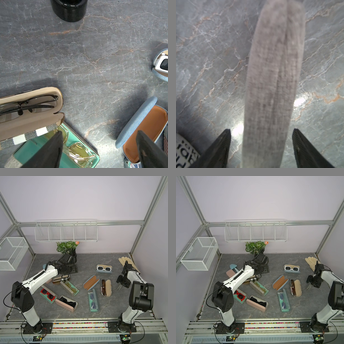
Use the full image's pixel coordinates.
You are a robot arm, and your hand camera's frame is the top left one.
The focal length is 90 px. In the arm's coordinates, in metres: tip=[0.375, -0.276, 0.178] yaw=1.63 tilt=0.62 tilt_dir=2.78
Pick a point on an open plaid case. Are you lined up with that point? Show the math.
Open plaid case: pixel (22, 123)
Where the gripper would land if it went straight down: (80, 109)
Offset right in the image ≈ -0.120 m
Offset up in the image ≈ -0.019 m
Image right, in the arm's axes = (cos(yaw), sin(yaw)) = (cos(1.63), sin(1.63)) = (-0.059, 0.998)
Image up, in the arm's axes = (-sin(yaw), cos(yaw)) = (-0.998, -0.059)
Move = offset right * image right + offset up * image up = -0.120 * (-0.059, 0.998) + (-0.019) * (-0.998, -0.059) = (0.026, -0.119) m
Target = tip + move = (0.375, -0.276) + (0.026, -0.119) = (0.401, -0.395) m
Distance to move = sqrt(0.026^2 + (-0.119)^2) = 0.122 m
Lined up (within 0.02 m)? 0.122 >= 0.02, so no
